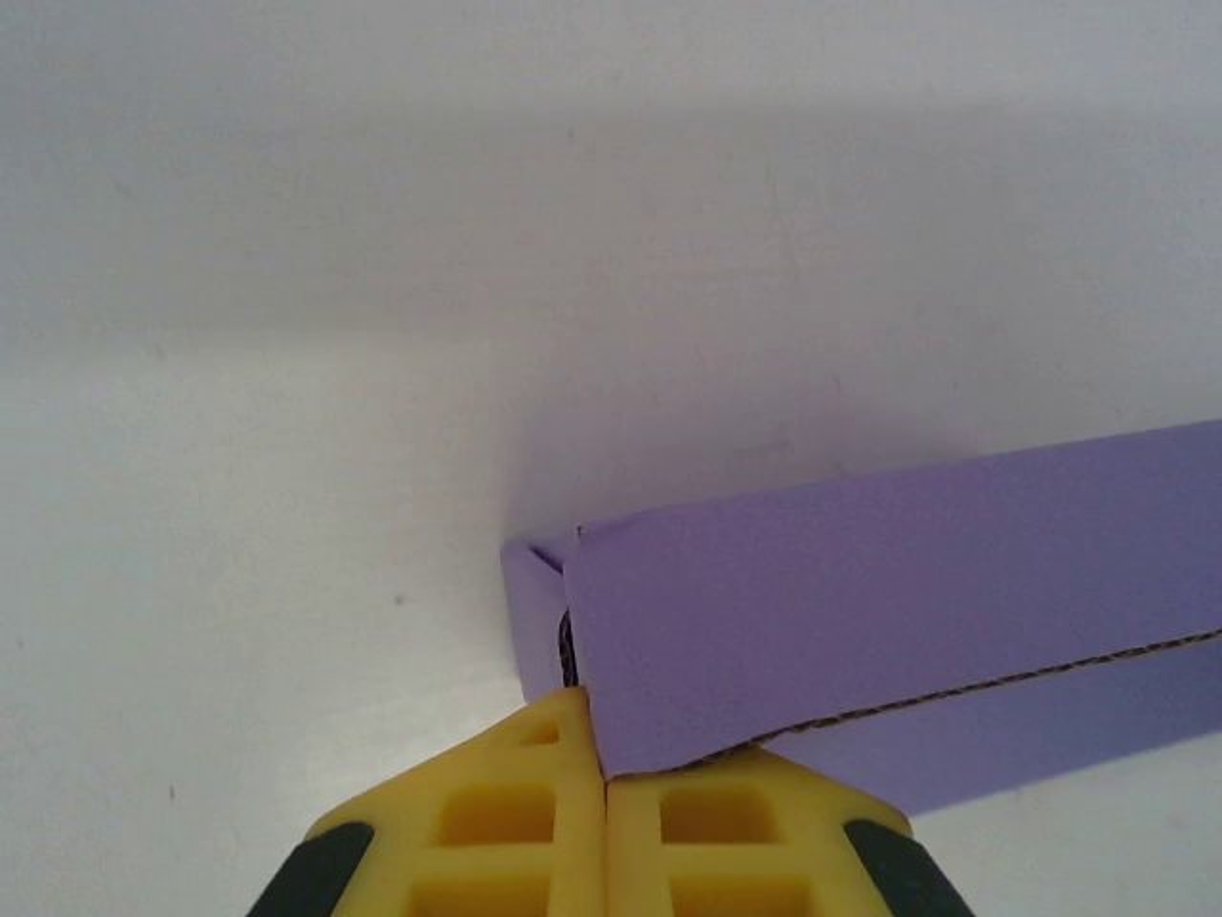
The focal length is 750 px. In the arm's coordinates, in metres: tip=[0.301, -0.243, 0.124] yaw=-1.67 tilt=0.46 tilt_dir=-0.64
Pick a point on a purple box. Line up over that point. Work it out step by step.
Purple box: pixel (804, 606)
Where the gripper would land: (521, 567)
Offset right in the image ≈ 0.019 m
Offset up in the image ≈ 0.018 m, after correcting for the viewing angle (in raw pixels, the point is below the landing spot)
Image right, in the arm's axes = (cos(yaw), sin(yaw)) = (cos(-1.67), sin(-1.67)) = (-0.099, -0.995)
Image up, in the arm's axes = (-sin(yaw), cos(yaw)) = (0.995, -0.099)
Move = offset right · image right + offset up · image up = 0.019 · (-0.099, -0.995) + 0.018 · (0.995, -0.099) = (0.016, -0.021) m
New position = tip + move = (0.301, -0.243) + (0.016, -0.021) = (0.317, -0.264) m
Length of the move = √(0.016² + (-0.021)²) = 0.026 m
Lined up to begin with (within 0.02 m)? 0.026 ≥ 0.02, so no
